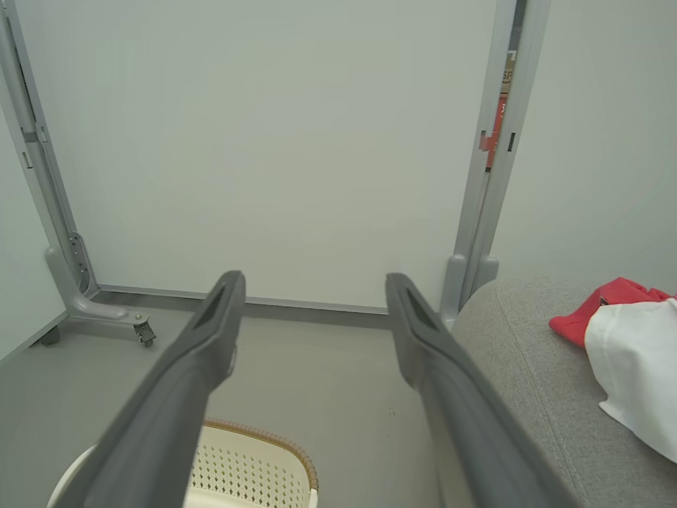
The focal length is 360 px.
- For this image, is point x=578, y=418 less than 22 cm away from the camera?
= Nope.
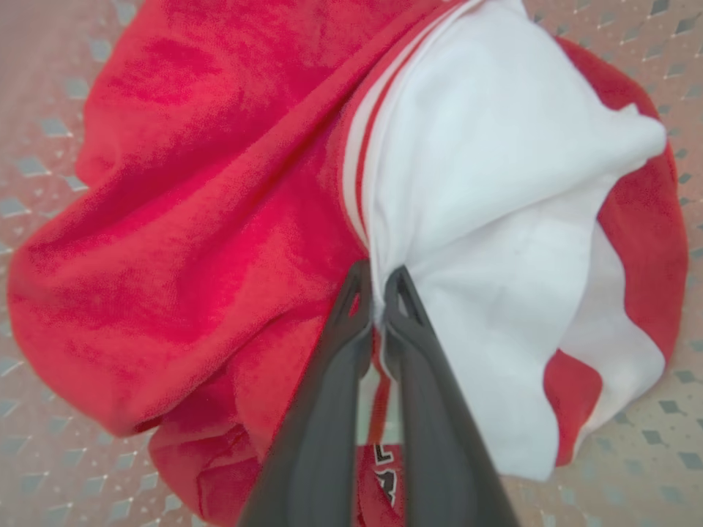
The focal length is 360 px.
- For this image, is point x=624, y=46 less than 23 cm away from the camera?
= Yep.
